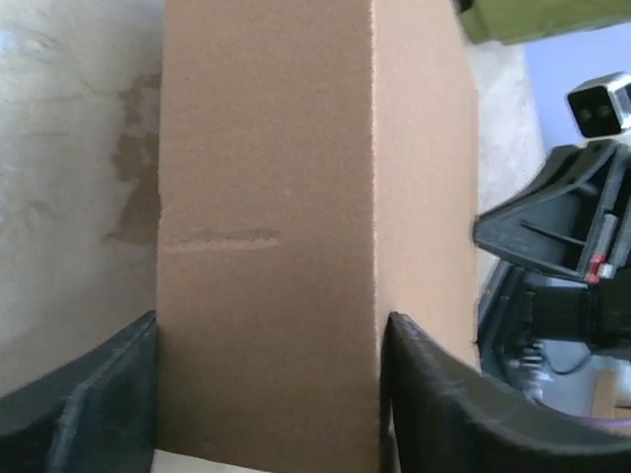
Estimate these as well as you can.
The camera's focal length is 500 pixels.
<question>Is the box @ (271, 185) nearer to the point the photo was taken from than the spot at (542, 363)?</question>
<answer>yes</answer>
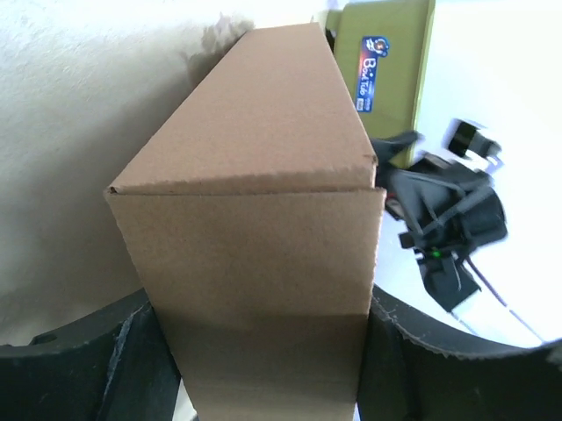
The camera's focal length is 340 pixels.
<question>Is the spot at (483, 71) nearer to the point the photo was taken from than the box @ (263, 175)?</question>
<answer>no</answer>
